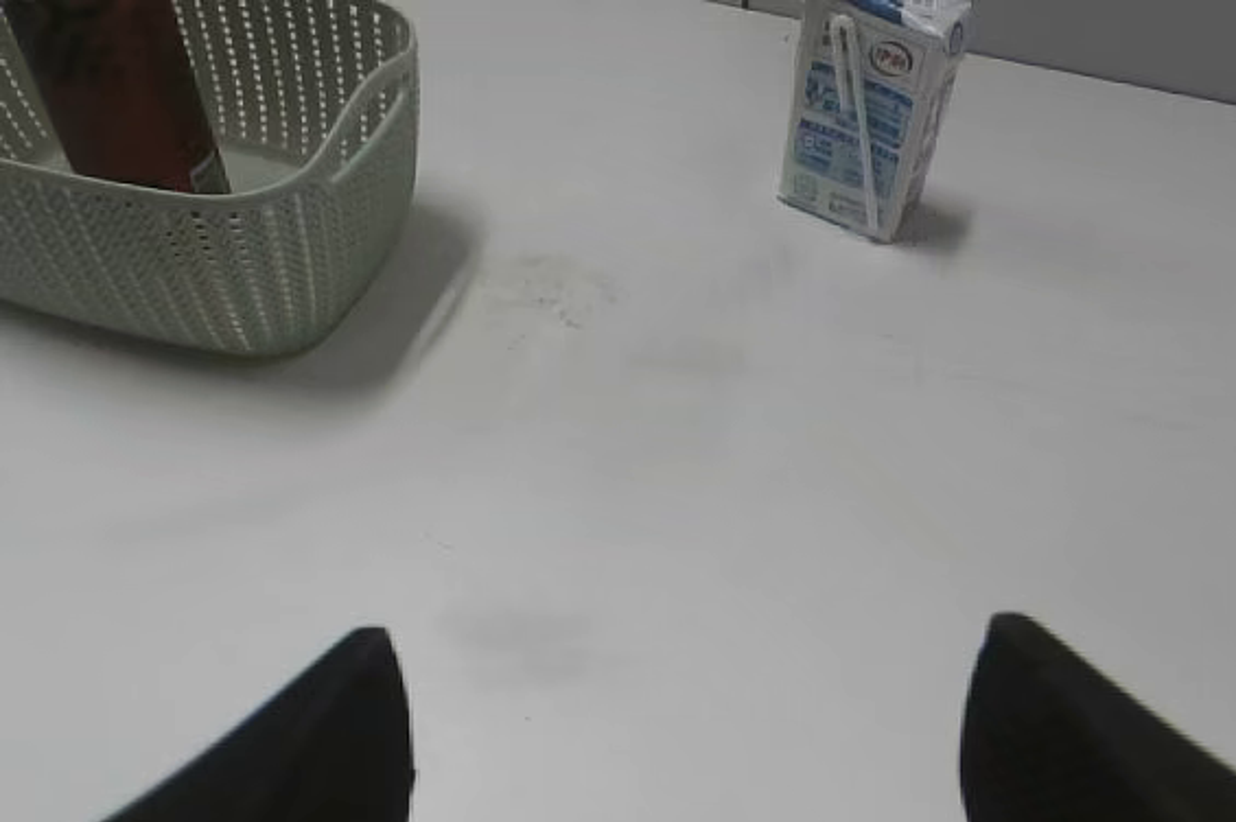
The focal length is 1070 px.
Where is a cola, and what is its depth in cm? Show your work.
Pixel: (121, 88)
Endpoints: (48, 117), (192, 71)
Size in the image = √((192 - 48)² + (117 - 71)²) = 151 px
Physical size ≈ 5.3 cm
Depth = focal length × physical size / size in the image = 1070 × 5.3 / 151 = 37.6 cm
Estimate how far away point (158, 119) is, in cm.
39.4
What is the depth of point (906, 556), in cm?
39.9
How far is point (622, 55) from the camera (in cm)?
61.7
